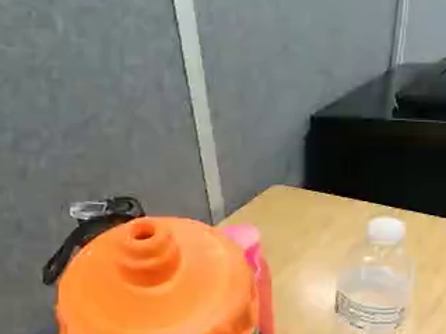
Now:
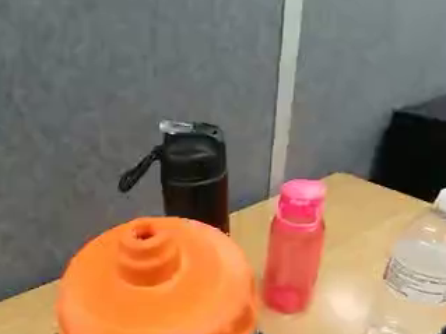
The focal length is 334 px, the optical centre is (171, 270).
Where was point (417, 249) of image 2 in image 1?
[360, 284]
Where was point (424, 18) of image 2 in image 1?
[317, 26]
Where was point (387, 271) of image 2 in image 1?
[338, 305]
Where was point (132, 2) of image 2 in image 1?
[21, 74]
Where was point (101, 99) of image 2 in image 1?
[12, 177]
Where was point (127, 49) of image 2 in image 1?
[29, 121]
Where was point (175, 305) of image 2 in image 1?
moved
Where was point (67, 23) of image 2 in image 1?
out of view
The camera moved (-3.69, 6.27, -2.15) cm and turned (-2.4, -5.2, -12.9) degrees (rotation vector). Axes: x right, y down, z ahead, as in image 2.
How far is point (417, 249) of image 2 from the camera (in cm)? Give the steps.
Same point in image 1: (360, 284)
Lens distortion: small
Corrected for the turn = (360, 284) rotated by (2.4, 5.2, 12.9) degrees = (394, 318)
Shift in y = 318 - 249 = 69 px
Pixels from centre = 318 - 270 = 48 px
Depth = (focal length · move down - pixels from centre · move ahead) / shift = (334 · 6.27 - 48 · (-2.15)) / 69 = (2094.18 - (-103.2)) / 69 = 2197.38 / 69 = 31.8 cm
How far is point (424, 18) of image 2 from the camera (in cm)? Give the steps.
Same point in image 1: (317, 26)
Lens distortion: too large to triangulate
Estimated depth ≈ 72.7 cm
